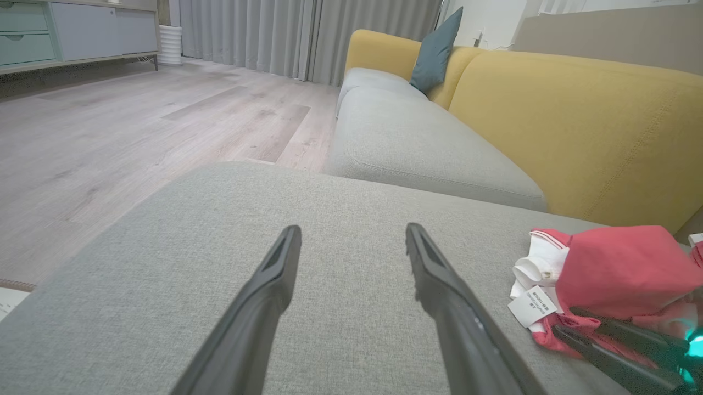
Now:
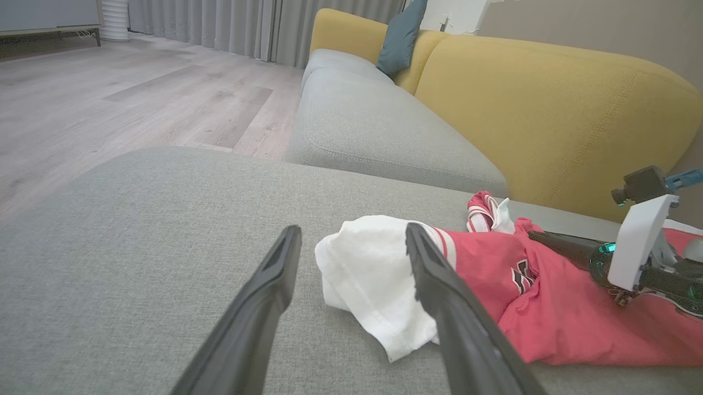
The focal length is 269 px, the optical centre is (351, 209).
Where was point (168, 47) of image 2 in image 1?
[216, 70]
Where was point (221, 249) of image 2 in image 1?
hidden
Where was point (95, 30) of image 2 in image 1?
[154, 56]
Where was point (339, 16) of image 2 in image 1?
[374, 36]
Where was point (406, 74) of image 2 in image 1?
[439, 90]
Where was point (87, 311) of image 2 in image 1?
[194, 290]
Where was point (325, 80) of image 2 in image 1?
[362, 98]
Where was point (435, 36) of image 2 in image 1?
[469, 52]
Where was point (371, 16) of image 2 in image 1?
[404, 35]
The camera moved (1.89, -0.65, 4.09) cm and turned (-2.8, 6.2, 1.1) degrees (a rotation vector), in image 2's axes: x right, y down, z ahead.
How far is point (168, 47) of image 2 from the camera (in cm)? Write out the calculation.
Same point in image 1: (216, 70)
Lens distortion: small
Without the rotation = (216, 70) rotated by (2.8, -6.2, -1.1) degrees = (170, 46)
Disparity in x = 170 − 168 = 2 px, too small to triangulate
Depth by eye ≈ 262.7 cm
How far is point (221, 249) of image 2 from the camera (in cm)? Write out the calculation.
Same point in image 1: hidden, so can't triangulate
Depth by eye ≈ 22.5 cm
